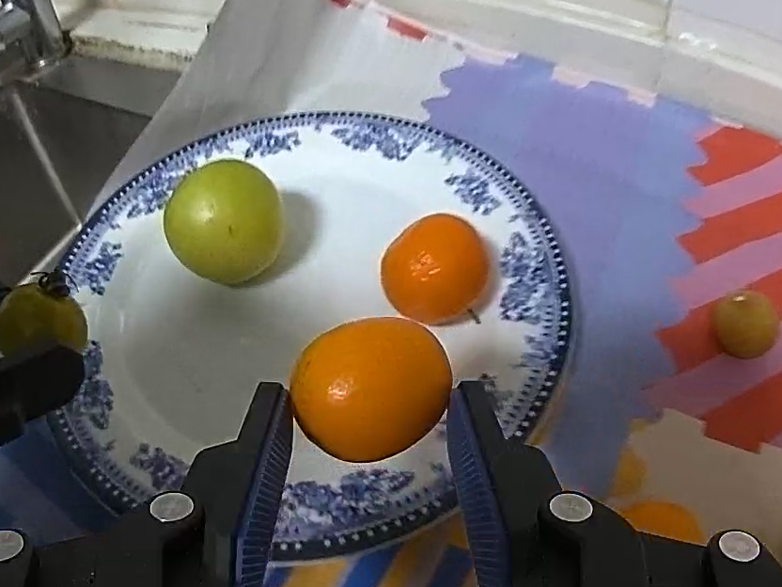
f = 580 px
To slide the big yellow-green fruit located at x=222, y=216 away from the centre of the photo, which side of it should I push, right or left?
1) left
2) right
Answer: 2
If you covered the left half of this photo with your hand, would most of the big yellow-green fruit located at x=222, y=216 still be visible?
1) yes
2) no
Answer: 2
